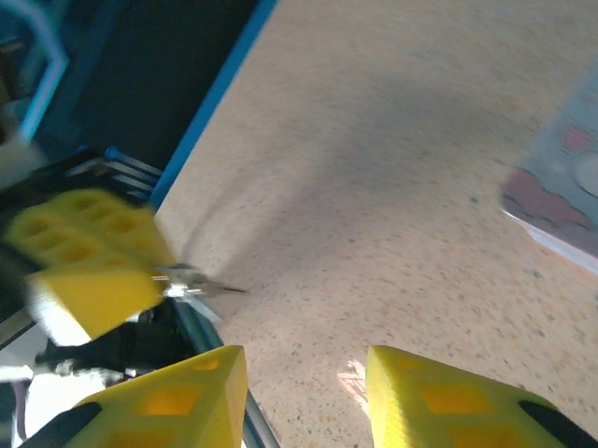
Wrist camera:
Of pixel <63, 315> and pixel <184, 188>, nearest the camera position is pixel <63, 315>.
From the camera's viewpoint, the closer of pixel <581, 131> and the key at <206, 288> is the key at <206, 288>.
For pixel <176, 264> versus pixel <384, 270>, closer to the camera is pixel <176, 264>.
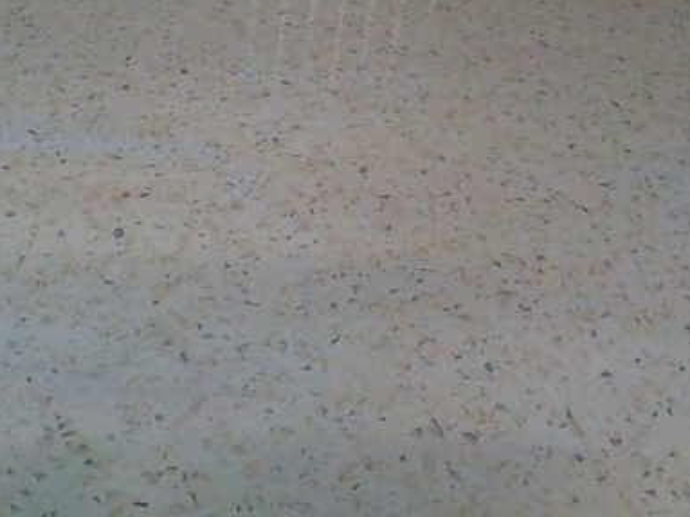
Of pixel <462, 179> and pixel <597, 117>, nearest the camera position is pixel <462, 179>.
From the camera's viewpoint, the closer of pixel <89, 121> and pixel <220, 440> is pixel <220, 440>.
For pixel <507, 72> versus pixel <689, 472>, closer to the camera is pixel <689, 472>.
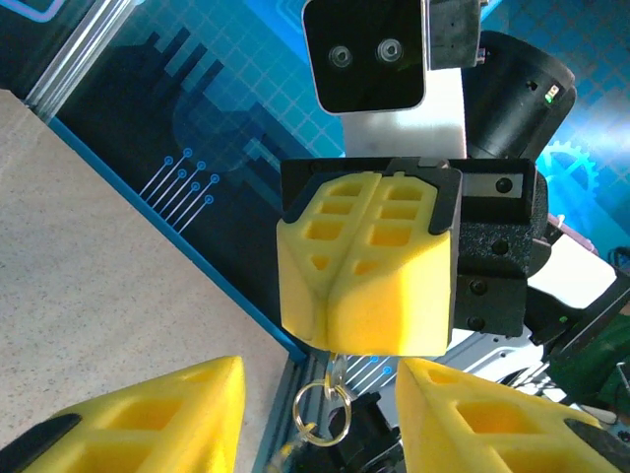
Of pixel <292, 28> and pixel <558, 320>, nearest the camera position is pixel <558, 320>.
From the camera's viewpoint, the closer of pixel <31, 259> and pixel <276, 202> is pixel <31, 259>.
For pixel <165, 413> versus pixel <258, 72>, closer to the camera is pixel <165, 413>.
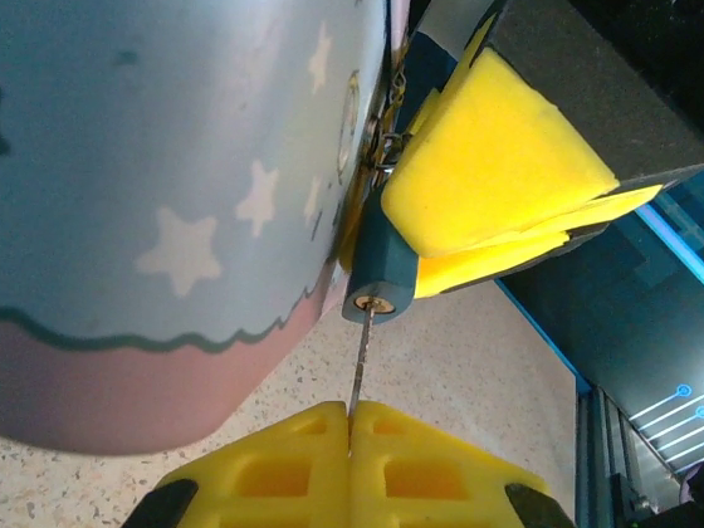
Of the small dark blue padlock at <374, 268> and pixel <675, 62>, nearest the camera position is the small dark blue padlock at <374, 268>.
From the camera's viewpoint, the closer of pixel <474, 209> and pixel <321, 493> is pixel <321, 493>.
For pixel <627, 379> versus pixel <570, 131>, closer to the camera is pixel <570, 131>.
